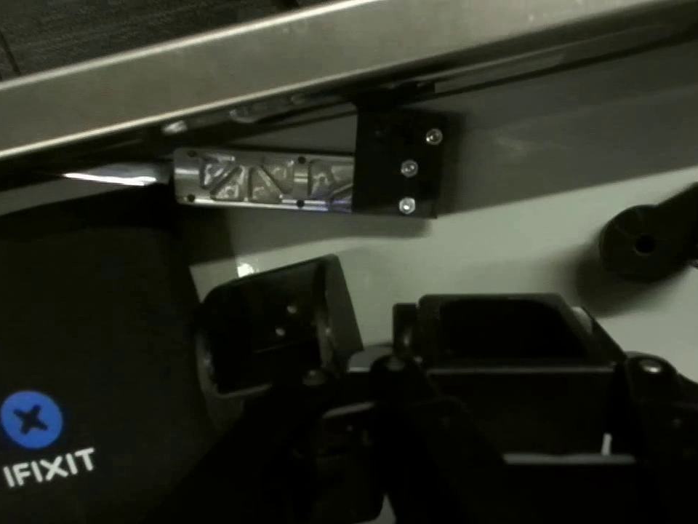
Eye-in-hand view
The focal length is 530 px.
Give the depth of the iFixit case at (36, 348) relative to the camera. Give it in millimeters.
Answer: 194 mm
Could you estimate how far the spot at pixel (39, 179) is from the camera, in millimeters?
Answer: 212 mm
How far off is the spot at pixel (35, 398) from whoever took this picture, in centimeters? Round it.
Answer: 20 cm
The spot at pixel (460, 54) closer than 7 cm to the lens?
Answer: No
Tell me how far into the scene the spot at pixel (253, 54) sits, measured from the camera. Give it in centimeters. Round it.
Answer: 12 cm
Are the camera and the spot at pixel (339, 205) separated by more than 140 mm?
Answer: Yes
